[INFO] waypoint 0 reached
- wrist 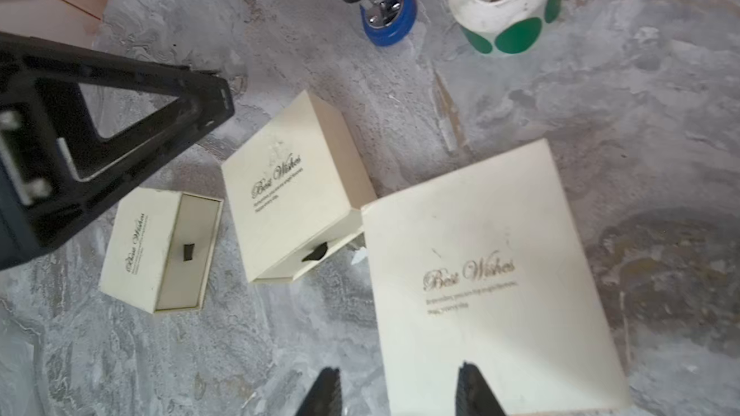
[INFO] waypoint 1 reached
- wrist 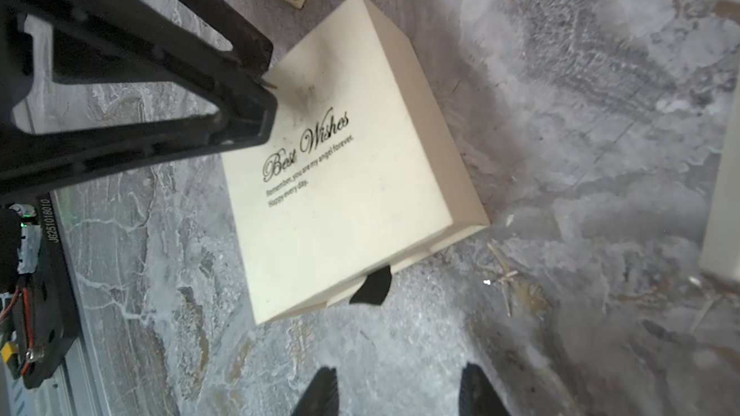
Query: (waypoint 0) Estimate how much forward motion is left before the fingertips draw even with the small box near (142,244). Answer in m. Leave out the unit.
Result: 0.162
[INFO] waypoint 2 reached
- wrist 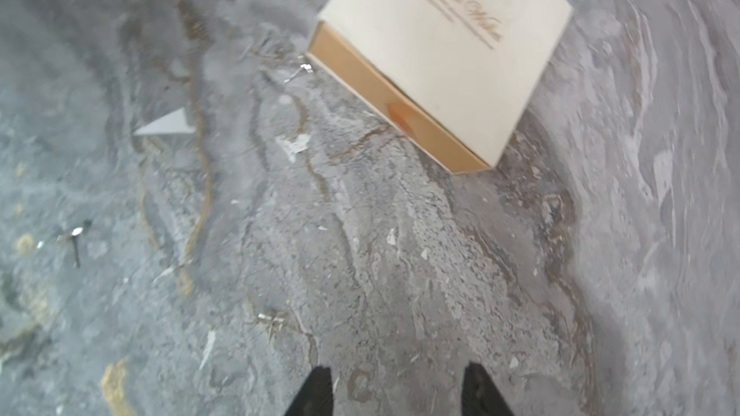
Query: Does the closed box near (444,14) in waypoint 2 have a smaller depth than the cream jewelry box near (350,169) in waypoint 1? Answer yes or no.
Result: no
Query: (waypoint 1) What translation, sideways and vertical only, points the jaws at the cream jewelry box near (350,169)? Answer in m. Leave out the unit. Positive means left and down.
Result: 0.017, -0.038
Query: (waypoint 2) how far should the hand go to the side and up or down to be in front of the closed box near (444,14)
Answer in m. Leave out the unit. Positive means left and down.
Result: -0.017, -0.074
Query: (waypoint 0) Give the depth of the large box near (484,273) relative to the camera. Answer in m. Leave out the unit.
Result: 0.156
